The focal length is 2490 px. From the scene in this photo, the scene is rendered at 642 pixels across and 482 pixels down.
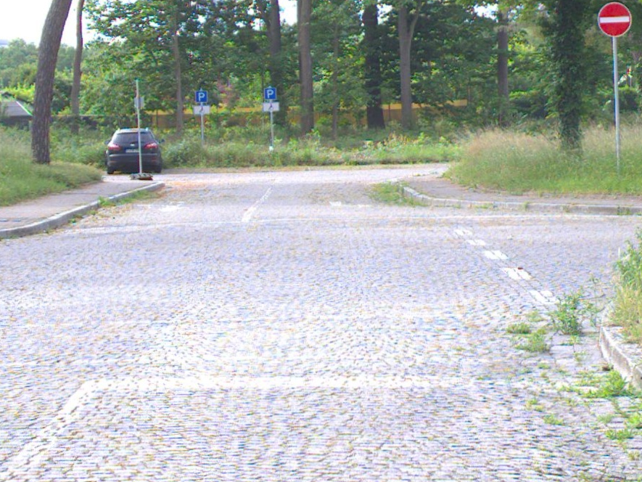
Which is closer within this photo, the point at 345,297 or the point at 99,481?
the point at 99,481

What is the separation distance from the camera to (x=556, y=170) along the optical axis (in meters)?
46.6

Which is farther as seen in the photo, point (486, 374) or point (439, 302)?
point (439, 302)

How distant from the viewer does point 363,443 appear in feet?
38.1

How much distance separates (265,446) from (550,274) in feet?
38.2

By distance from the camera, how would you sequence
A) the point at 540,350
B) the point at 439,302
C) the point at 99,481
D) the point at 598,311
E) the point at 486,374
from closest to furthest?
the point at 99,481 < the point at 486,374 < the point at 540,350 < the point at 598,311 < the point at 439,302

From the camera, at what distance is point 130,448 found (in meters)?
11.4

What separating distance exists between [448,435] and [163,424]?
1.42m

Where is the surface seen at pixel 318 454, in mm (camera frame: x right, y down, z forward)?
(-13, 941, 11101)

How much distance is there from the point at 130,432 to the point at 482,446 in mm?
1704

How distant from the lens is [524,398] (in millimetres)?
13460

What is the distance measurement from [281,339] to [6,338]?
2018mm

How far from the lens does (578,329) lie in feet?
56.6

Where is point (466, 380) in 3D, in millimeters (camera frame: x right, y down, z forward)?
(836, 792, 14282)

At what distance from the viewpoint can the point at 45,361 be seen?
51.5 ft

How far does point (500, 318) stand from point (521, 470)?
24.8ft

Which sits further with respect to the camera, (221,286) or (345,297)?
(221,286)

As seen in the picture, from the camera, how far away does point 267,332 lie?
17.5 meters

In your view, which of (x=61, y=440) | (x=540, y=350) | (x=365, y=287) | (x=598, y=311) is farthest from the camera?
(x=365, y=287)

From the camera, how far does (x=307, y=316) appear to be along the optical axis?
18587 mm

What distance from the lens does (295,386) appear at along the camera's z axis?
14.0 metres

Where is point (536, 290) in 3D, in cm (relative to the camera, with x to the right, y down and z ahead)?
(182, 42, 2091)

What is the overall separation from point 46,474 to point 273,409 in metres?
2.45
